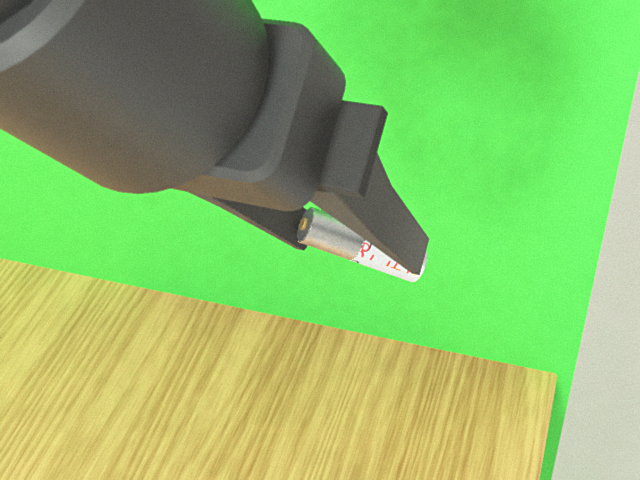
[request] What's nearer the camera in this picture, the spot at pixel (93,474) or the battery at (347,244)?
[reply] the battery at (347,244)
[request] how far between the spot at pixel (146,161) and the battery at (347,244)
[reply] 6.6 inches
[request] Checking: how far is the spot at pixel (93,474) from the spot at pixel (613,299)?
[reply] 47.4 inches
[request] what depth is the spot at pixel (162,19) at
[reply] 7.9 inches
[request] Where along the depth axis is the spot at pixel (613,299), counting from the camera?
[reply] 65.4 inches
[request] is the spot at pixel (332,223) more distant from the lens than the spot at pixel (52,61)
[reply] yes
